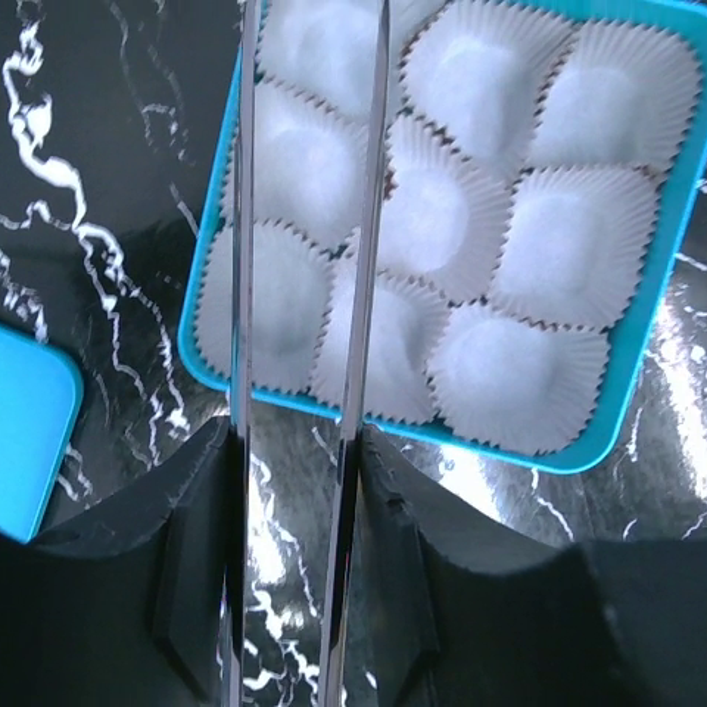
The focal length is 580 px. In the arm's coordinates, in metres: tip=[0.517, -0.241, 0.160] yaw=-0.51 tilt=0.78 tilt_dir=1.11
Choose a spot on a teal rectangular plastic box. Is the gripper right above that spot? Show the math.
Teal rectangular plastic box: at (706, 30)
Where the gripper would land: (312, 379)
Offset right in the picture ≈ 0.145 m
Offset up in the picture ≈ 0.136 m
Picture right, in the arm's axes = (cos(yaw), sin(yaw)) = (cos(-0.51), sin(-0.51)) = (0.873, -0.488)
Picture up, in the arm's axes = (-sin(yaw), cos(yaw)) = (0.488, 0.873)
Move = offset right × picture right + offset up × picture up = 0.145 × (0.873, -0.488) + 0.136 × (0.488, 0.873) = (0.193, 0.048) m
New position = tip + move = (0.517, -0.241) + (0.193, 0.048) = (0.710, -0.193) m
Length of the move = √(0.193² + 0.048²) = 0.199 m
Lined up (within 0.02 m)? 0.199 ≥ 0.02, so no
